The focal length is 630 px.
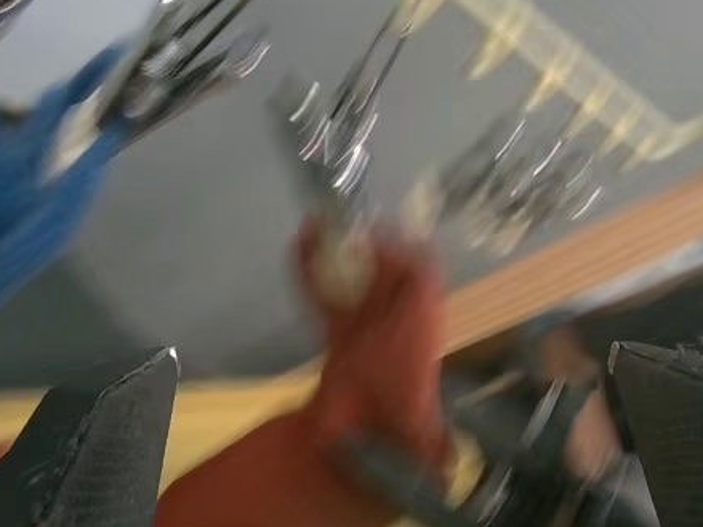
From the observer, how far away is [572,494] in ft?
0.554

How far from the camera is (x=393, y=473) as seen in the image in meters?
0.175

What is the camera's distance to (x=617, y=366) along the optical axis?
10.7 centimetres

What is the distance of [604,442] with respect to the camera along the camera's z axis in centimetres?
17.6

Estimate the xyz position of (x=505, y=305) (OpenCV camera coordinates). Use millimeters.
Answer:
(127, 35, 528)

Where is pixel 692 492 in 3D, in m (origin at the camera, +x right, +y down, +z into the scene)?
(0.045, 0.030, 0.081)

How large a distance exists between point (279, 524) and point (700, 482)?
13.7 centimetres

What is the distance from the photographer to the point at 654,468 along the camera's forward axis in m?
0.093

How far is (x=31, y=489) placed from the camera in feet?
0.198

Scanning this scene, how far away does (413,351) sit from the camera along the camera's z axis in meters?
0.170

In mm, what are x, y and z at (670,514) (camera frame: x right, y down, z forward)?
(45, 36, 87)

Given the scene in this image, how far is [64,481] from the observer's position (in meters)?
0.062

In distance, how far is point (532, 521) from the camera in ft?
0.551
